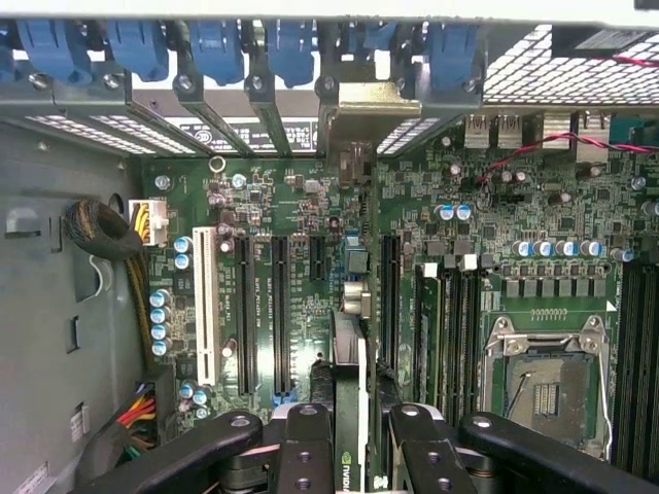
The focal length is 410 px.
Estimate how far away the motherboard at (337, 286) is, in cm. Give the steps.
True size: about 27.4 cm
Edges: (150, 275), (620, 303)
Apparent size = sqrt((620 - 150)^2 + (303 - 275)^2) = 471 px
Depth = focal length * true size / apparent size = 410 * 27.4 / 471 = 23.9 cm
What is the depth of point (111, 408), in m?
0.199
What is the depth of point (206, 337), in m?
0.219
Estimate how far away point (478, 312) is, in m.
0.234
